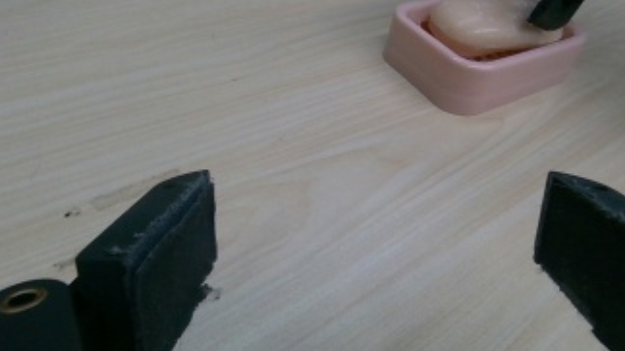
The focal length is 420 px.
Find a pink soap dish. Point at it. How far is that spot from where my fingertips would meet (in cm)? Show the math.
Where the fingertips would meet: at (377, 191), depth ≈ 11.2 cm
Pink soap dish: at (467, 85), depth ≈ 24.7 cm
Forward = object depth - fingertip depth = 24.7 - 11.2 = 13.5 cm
Right of the fingertips ≈ 6.6 cm
Down from the fingertips ≈ -5.5 cm
Distance = √(forward² + right² + down²) = √(13.5² + 6.6² + (-5.5)²) = 16.0 cm
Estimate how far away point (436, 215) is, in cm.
20.4
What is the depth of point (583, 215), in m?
0.08
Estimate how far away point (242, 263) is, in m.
0.17
